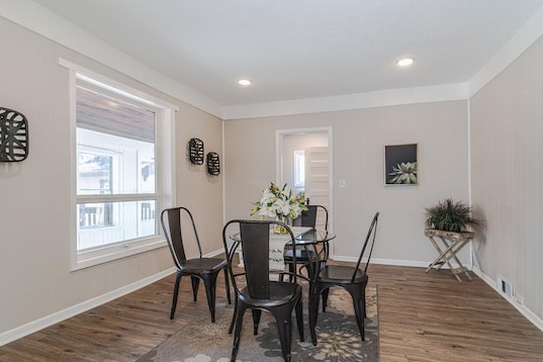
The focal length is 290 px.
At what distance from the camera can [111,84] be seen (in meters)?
3.01

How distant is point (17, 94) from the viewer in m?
2.28

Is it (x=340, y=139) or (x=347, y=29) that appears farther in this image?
(x=340, y=139)

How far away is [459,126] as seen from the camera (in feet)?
12.4

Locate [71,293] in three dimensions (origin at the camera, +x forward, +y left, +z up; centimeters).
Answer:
(262, 174, -99)

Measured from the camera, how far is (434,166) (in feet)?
12.8

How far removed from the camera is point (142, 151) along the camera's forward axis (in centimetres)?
359

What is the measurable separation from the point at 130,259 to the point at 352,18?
3.23 metres

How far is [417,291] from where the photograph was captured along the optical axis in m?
2.99

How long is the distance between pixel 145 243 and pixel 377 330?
271 centimetres

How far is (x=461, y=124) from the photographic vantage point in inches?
149

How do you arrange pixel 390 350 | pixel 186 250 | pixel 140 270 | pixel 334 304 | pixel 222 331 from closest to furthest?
pixel 390 350 → pixel 222 331 → pixel 334 304 → pixel 140 270 → pixel 186 250

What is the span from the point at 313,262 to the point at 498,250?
2.09 m

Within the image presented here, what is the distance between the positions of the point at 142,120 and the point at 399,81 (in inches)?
131

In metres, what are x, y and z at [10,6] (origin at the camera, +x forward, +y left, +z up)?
(2.21, 1.87, 1.25)

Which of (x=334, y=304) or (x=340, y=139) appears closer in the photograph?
(x=334, y=304)

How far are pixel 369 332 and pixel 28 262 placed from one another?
8.78ft

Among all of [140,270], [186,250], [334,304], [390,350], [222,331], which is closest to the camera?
[390,350]

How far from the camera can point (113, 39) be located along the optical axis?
9.37 ft

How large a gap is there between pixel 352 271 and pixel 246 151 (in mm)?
3090

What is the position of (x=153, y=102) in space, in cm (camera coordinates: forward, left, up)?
(356, 140, 93)

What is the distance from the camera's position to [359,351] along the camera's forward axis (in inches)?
76.1

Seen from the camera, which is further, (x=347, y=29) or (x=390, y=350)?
(x=347, y=29)
